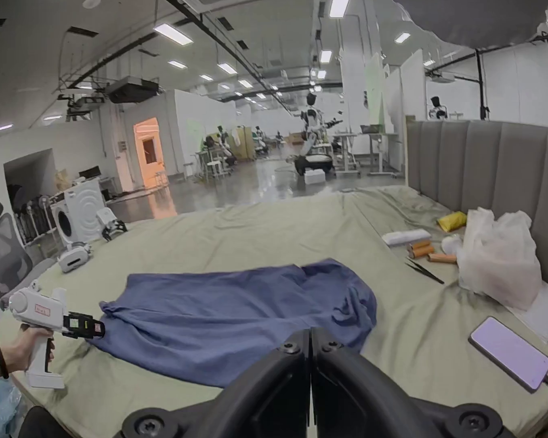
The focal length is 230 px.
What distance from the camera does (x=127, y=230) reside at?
4.010 feet

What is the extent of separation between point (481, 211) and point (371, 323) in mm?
331

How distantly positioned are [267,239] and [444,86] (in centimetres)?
963.4

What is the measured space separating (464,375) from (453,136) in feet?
2.499

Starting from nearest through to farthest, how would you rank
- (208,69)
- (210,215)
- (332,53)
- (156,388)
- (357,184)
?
(156,388)
(210,215)
(357,184)
(332,53)
(208,69)

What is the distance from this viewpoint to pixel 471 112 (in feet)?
18.739

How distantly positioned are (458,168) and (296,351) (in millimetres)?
842

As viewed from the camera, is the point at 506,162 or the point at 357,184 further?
the point at 357,184

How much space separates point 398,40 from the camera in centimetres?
511.2

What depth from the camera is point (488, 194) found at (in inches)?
18.24

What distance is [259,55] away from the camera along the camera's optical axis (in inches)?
262.84

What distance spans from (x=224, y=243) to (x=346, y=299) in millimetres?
501

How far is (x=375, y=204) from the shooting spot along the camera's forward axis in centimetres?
88.7

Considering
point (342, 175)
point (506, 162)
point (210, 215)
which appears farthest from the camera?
point (342, 175)

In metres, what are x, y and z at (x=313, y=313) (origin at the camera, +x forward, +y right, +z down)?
(0.399, 0.069, 0.177)

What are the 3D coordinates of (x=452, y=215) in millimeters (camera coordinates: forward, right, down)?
(594, 577, -18)

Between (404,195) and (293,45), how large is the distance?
7.729m

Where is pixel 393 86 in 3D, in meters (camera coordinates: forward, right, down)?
(3.041, 1.864, -2.249)

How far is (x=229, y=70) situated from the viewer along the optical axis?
6.523m

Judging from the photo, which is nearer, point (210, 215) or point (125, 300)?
point (125, 300)

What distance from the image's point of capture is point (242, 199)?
3.470m

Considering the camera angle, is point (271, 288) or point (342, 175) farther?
point (342, 175)

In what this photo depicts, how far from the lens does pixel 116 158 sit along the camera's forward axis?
6323 mm
